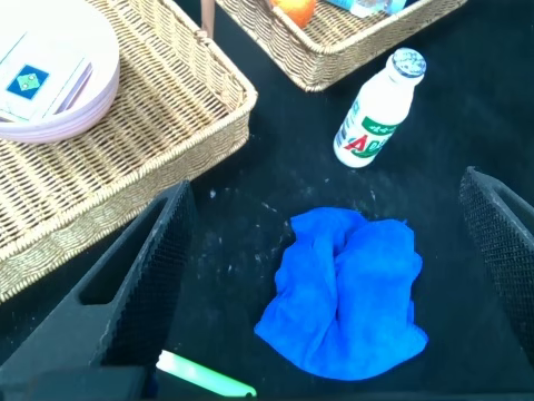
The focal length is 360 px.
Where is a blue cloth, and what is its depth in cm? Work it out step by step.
Position in the image: (335, 324)
Edges: (326, 377), (379, 220)
Span in pixels = sqrt((379 - 326)**2 + (377 - 220)**2) = 166 px
Physical span ~ 14.6 cm
Depth = focal length * physical span / span in pixels = 360 * 14.6 / 166 = 31.7 cm
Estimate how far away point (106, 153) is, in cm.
35.7
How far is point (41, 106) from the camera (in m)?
0.32
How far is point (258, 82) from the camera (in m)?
0.44
